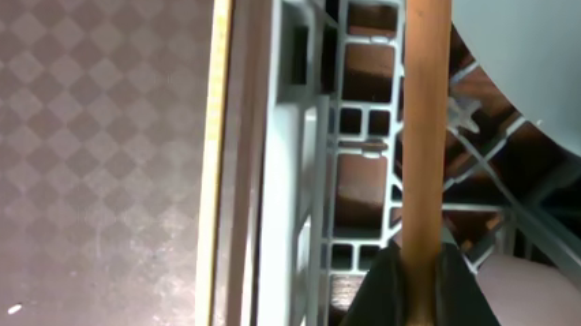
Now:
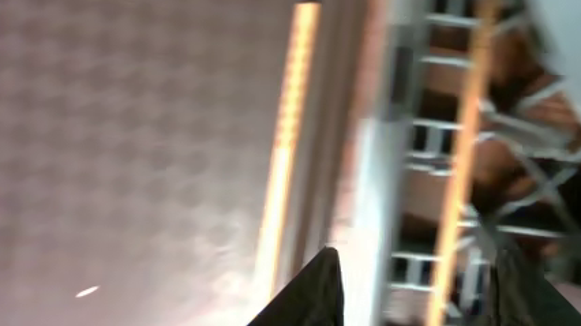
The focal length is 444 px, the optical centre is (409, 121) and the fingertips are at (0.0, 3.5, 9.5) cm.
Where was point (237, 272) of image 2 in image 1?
[173, 275]
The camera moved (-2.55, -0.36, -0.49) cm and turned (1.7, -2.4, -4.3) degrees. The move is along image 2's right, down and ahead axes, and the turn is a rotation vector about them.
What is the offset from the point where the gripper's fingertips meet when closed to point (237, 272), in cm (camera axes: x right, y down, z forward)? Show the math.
Same point in image 1: (173, 275)
Lens distortion: small
With the camera's turn undone = (173, 275) rotated by (-1.7, 2.4, 4.3) degrees = (183, 269)
Shift in x = 183 − 237 = -54 px
Pixels from centre = 183 − 409 = -226 px
Depth = (focal length × move right − pixels from centre × move ahead) ÷ shift = (444 × (-2.55) − (-226) × (-0.49)) ÷ (-54) = (-1132.2 − 110.74) ÷ (-54) = -1242.94 ÷ (-54) = 23.0 cm
Right of the camera = (x − centre x) × depth ÷ focal length = (237 − 409) × 23.0 ÷ 444 = -8.9 cm
Down from the camera = (y − centre y) × depth ÷ focal length = (272 − 121) × 23.0 ÷ 444 = 7.8 cm
Offset = (right, down, depth) − fingertips = (-8.9, 7.8, 23.0) − (0.0, 3.5, 9.5) = (-8.9, 4.3, 13.5) cm
Is that point where the fingertips would close? no
